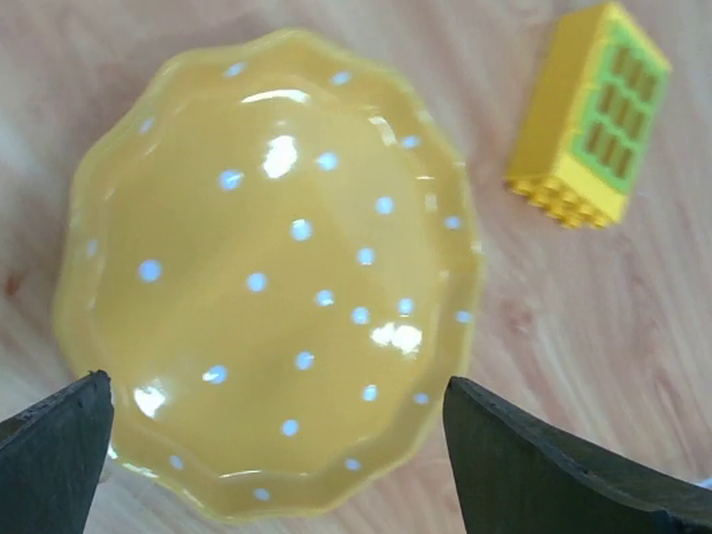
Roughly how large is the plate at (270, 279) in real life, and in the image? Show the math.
Physical size ≈ 19.2 cm
Edges: (234, 520), (305, 31)
Apparent size = sqrt((305 - 234)^2 + (520 - 31)^2) = 494 px
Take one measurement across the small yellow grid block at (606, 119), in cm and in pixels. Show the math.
Physical size ≈ 6.8 cm
Edges: (532, 94), (647, 133)
Apparent size = sqrt((647 - 532)^2 + (133 - 94)^2) = 121 px
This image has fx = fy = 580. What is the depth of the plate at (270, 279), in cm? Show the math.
Depth = focal length * physical size / apparent size = 580 * 19.2 / 494 = 22.5 cm
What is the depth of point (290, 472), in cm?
25.5
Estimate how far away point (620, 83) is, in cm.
29.9
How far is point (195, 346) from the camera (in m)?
0.229
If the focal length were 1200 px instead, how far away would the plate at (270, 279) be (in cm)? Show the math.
Depth = focal length * physical size / apparent size = 1200 * 19.2 / 494 = 46.6 cm
